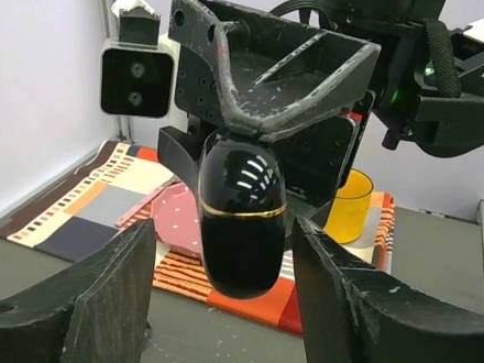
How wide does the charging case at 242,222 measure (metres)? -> 0.022 m
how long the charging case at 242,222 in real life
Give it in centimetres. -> 4.2 cm
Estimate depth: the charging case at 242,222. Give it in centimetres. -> 10.7 cm
